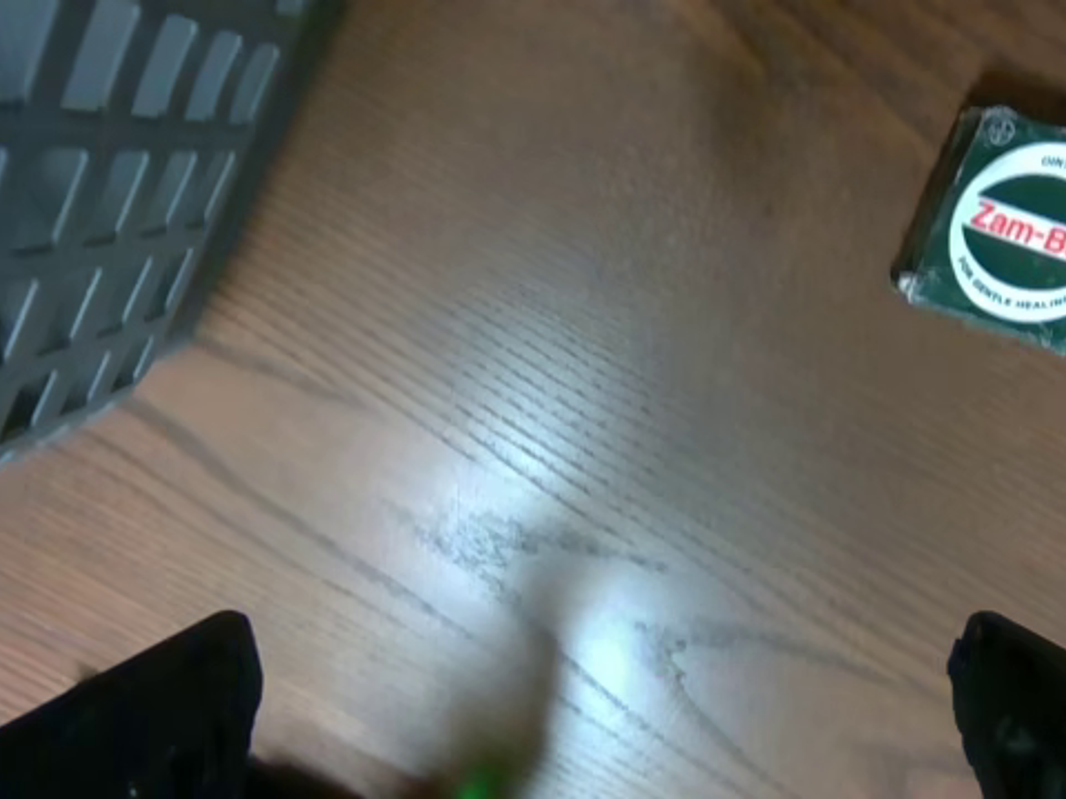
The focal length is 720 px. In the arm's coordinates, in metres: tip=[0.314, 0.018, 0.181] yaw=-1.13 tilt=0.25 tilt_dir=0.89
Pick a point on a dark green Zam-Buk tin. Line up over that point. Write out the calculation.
Dark green Zam-Buk tin: pixel (1044, 198)
Going straight down, the gripper lands at: (650, 373)
Error right in the image ≈ 0.124 m
Error up in the image ≈ 0.066 m
Image right, in the arm's axes = (cos(yaw), sin(yaw)) = (cos(-1.13), sin(-1.13)) = (0.427, -0.904)
Image up, in the arm's axes = (-sin(yaw), cos(yaw)) = (0.904, 0.427)
Move = error right × image right + error up × image up = 0.124 × (0.427, -0.904) + 0.066 × (0.904, 0.427) = (0.113, -0.084) m
Target = tip + move = (0.314, 0.018) + (0.113, -0.084) = (0.427, -0.066) m
Length of the move = √(0.113² + (-0.084)²) = 0.141 m
Lined up to begin with (within 0.02 m)? 0.141 ≥ 0.02, so no
